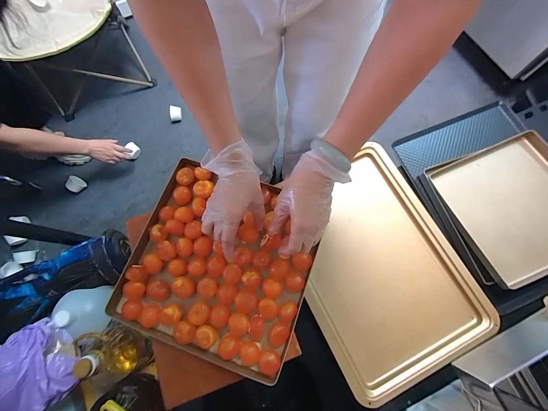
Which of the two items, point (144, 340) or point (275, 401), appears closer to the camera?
point (144, 340)

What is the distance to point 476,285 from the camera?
549mm

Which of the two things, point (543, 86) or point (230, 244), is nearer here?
point (230, 244)

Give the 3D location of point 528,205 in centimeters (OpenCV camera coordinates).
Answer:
(58.0, 0.0, 59.0)

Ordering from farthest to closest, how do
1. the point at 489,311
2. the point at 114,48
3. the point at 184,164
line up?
the point at 114,48, the point at 489,311, the point at 184,164

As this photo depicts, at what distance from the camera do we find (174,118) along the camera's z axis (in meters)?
1.214

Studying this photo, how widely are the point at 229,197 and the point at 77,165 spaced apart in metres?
1.228

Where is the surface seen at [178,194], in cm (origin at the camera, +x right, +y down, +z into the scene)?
(-16.7, -2.0, 45.5)

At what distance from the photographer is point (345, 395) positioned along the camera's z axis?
34.23 inches

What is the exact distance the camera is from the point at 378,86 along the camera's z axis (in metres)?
0.284

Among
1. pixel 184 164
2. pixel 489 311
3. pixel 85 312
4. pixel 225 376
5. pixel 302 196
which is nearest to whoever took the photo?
pixel 302 196

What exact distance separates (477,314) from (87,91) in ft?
5.508

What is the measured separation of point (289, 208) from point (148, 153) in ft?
3.579

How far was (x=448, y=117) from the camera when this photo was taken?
4.035 feet

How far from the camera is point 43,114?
1008 mm

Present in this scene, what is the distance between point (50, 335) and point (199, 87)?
2.675 feet

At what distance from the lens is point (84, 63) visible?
1.189 metres

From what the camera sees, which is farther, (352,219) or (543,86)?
(543,86)

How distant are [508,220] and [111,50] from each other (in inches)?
67.30

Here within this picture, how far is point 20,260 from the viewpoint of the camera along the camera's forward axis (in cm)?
112.0

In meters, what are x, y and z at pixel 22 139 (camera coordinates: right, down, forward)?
(-0.785, -0.205, 0.807)

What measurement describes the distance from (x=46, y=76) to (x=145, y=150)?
546 mm

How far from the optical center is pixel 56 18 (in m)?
1.074
